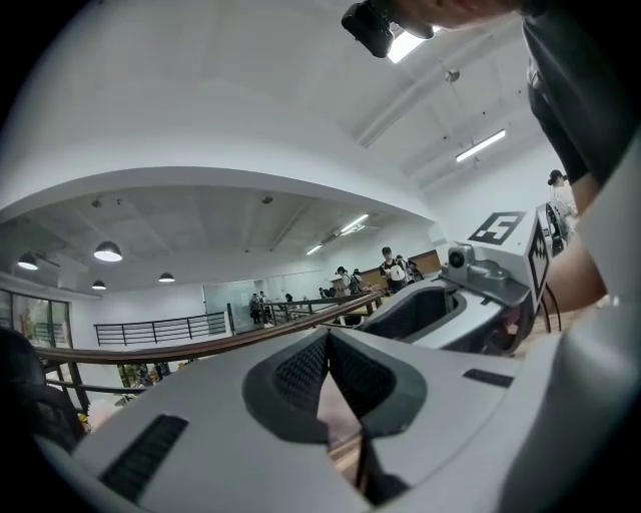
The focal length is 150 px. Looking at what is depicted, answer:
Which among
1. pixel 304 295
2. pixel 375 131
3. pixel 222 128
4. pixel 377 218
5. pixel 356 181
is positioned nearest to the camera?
pixel 222 128

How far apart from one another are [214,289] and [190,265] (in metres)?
1.234

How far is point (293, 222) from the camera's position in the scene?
4.251 m

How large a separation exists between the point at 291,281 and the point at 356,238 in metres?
2.999

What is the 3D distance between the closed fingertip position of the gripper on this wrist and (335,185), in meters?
1.621

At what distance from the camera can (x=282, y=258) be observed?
19.905 feet

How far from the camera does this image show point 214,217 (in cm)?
345.8

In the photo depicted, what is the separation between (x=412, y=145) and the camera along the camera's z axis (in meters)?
2.282

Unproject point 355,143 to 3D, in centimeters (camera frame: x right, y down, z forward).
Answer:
(52.3, -182.9, 211.2)

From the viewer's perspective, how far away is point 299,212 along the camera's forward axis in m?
3.889

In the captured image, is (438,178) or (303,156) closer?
(303,156)

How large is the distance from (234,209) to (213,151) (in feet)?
9.337

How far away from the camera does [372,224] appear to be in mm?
4964

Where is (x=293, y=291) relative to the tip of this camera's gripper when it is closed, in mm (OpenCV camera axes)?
(-1135, 1325, 5626)

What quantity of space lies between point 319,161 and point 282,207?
93.75 inches

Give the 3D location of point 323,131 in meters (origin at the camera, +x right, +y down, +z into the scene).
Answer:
(0.000, -1.705, 1.737)

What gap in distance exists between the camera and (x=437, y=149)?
7.508ft

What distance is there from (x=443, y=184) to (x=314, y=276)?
537.5 cm

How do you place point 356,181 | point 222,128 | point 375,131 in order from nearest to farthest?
1. point 222,128
2. point 356,181
3. point 375,131

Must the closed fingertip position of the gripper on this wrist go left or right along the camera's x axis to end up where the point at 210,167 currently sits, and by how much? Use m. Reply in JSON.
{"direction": "left", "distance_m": 0.836}

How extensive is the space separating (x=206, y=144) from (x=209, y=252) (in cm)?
513.5

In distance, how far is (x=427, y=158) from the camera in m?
2.546

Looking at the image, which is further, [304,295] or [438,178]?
[304,295]

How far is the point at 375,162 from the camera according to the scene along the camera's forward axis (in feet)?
7.484

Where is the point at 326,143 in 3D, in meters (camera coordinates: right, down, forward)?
(0.039, -1.440, 1.684)

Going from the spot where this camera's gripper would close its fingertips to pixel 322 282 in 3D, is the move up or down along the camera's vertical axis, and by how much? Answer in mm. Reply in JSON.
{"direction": "down", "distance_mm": 1044}

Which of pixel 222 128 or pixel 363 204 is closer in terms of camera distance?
pixel 222 128
